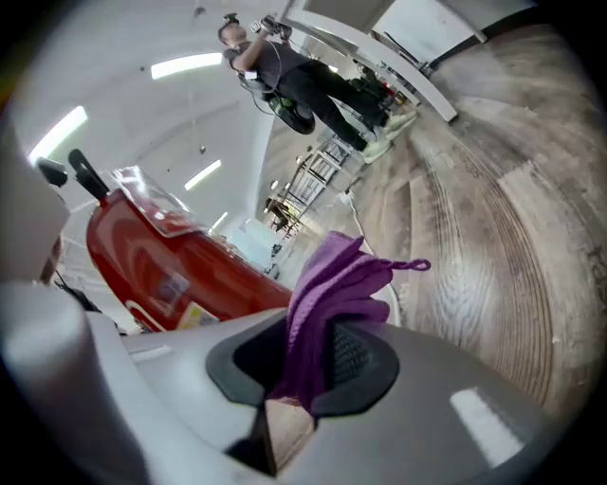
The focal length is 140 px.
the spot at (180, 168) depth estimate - 2742 millimeters
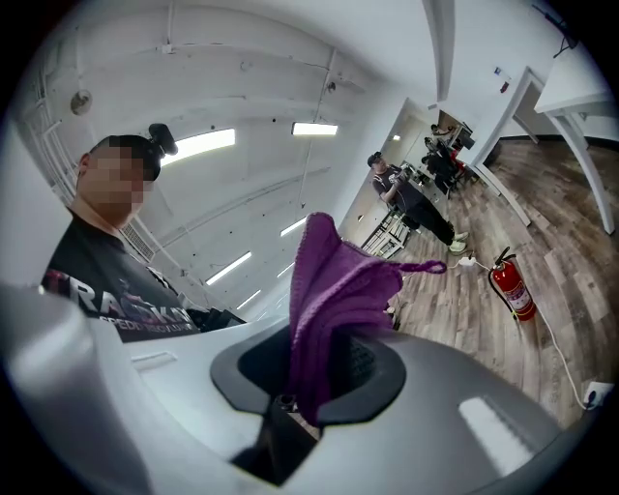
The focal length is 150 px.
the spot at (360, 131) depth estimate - 3146 millimeters
